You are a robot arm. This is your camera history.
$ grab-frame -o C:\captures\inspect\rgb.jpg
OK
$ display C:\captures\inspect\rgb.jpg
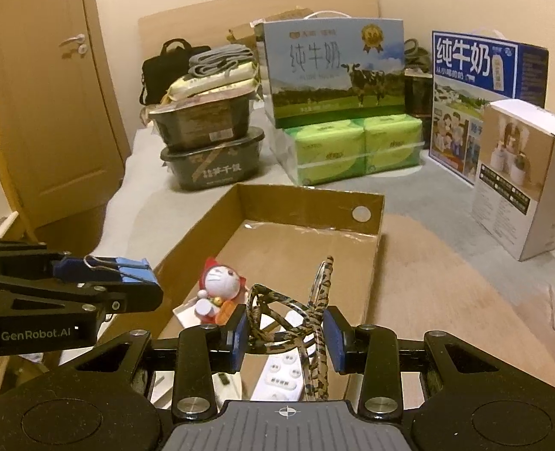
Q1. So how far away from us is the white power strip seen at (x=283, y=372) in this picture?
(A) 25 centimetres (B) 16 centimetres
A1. A

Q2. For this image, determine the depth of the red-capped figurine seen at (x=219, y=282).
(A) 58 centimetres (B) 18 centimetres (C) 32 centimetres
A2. C

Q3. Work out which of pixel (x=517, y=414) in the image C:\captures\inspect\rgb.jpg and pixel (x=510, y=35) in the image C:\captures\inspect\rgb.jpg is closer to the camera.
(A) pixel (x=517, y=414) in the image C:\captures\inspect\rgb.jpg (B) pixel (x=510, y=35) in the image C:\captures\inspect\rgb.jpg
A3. A

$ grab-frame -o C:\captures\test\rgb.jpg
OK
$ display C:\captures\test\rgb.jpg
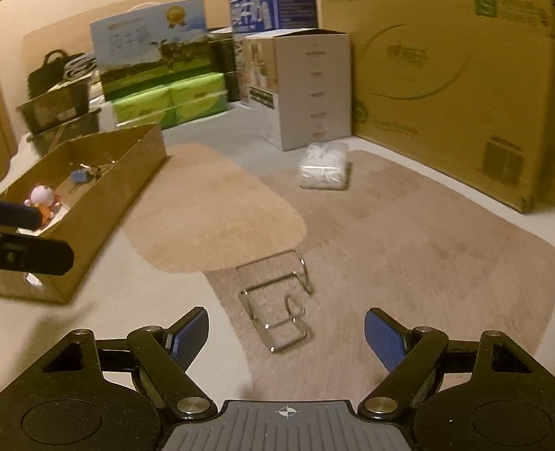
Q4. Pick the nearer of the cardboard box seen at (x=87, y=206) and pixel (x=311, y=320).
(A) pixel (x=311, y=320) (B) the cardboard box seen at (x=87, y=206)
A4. A

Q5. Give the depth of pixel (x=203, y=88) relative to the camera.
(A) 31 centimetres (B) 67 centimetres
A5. B

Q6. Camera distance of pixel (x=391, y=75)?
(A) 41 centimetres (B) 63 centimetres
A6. A

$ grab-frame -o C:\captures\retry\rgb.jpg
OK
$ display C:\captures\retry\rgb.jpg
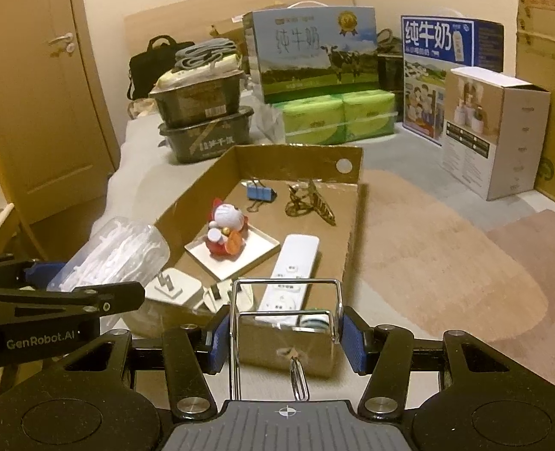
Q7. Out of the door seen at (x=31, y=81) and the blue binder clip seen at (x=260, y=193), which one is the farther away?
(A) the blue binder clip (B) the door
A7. B

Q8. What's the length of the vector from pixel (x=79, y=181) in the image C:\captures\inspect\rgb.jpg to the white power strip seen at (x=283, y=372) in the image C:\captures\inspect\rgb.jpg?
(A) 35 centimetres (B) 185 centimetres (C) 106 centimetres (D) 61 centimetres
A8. B

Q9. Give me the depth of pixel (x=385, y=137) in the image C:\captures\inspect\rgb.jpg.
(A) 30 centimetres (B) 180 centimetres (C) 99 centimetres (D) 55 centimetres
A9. D

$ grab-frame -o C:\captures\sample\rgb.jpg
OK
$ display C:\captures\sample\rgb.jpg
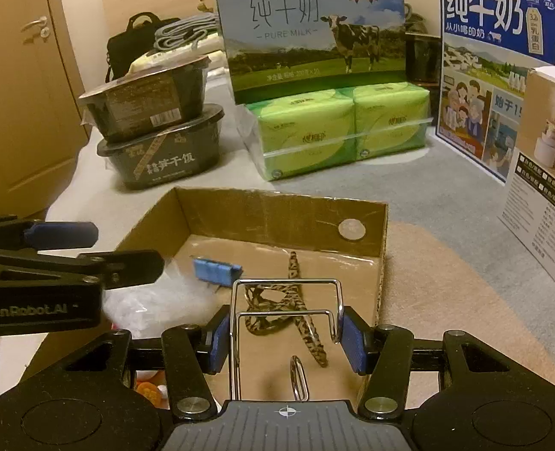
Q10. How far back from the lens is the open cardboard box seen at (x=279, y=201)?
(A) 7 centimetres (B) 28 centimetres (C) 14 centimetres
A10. B

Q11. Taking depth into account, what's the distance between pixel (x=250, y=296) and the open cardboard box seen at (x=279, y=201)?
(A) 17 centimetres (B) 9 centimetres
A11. B

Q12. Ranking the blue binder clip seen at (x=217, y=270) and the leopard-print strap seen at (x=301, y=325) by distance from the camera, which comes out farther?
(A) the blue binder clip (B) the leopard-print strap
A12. A

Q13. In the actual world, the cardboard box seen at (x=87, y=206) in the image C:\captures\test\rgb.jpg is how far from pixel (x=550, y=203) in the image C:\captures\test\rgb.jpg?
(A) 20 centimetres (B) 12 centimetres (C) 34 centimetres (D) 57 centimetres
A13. D

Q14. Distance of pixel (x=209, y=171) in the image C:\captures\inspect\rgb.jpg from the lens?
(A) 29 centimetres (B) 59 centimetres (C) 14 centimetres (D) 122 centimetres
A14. B

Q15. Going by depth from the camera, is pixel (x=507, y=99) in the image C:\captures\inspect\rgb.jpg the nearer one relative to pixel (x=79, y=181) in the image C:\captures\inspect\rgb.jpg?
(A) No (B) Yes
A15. B

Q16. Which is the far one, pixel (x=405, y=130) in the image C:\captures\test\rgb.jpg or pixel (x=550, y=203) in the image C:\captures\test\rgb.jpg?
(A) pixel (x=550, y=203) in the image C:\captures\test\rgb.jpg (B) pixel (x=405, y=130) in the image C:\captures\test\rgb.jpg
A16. B

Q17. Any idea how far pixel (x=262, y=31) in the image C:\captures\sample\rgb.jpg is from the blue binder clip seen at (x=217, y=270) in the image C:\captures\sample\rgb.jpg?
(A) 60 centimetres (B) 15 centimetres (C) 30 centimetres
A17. C

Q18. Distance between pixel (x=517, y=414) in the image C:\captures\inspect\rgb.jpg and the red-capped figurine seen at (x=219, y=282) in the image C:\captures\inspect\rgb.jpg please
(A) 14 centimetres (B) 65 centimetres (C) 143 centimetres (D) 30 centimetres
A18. D

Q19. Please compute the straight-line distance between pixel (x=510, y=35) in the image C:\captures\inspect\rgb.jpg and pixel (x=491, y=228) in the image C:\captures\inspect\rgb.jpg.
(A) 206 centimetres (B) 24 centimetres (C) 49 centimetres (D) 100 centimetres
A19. D

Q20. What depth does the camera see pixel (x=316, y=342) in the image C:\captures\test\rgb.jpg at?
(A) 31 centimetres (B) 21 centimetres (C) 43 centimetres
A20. B

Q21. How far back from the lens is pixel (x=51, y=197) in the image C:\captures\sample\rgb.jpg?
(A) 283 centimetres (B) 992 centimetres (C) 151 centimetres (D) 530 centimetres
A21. C

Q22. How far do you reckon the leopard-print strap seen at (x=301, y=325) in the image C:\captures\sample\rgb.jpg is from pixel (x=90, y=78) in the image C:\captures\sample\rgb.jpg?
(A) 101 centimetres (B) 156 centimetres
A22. B

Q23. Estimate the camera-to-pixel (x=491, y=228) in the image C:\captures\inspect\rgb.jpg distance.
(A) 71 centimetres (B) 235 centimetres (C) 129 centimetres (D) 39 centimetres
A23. D

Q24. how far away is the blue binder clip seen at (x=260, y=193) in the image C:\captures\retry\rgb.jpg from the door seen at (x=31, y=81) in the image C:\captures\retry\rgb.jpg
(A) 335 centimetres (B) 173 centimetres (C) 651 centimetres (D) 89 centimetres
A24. B

